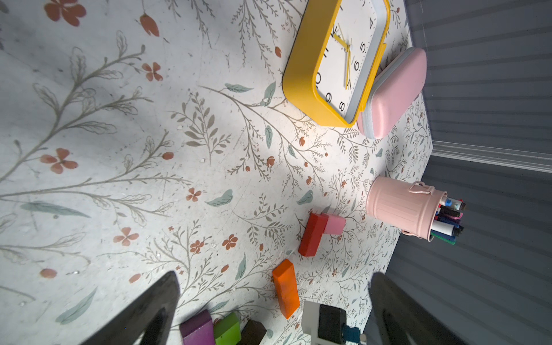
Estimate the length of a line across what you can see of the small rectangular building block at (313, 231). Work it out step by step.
Actual size ≈ 6.2 cm
Edges: (305, 256), (320, 214)
Size in pixels = √((320 - 305)² + (256 - 214)²) = 45 px
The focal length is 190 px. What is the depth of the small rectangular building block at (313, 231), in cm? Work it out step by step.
Depth = focal length × actual size / size in pixels = 190 × 6.2 / 45 = 26.2 cm
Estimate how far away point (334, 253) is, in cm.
37.1
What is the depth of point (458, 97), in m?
0.499
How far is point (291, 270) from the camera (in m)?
0.269
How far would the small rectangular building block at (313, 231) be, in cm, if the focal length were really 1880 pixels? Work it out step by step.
Depth = focal length × actual size / size in pixels = 1880 × 6.2 / 45 = 259.0 cm
